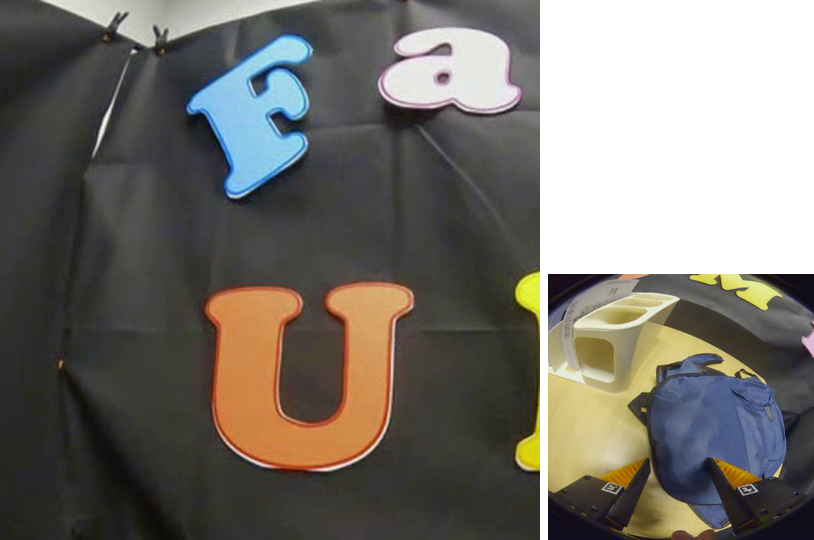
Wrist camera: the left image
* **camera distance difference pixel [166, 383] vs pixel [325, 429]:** 11.4 cm
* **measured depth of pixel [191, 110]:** 97.4 cm
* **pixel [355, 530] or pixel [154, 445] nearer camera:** pixel [355, 530]
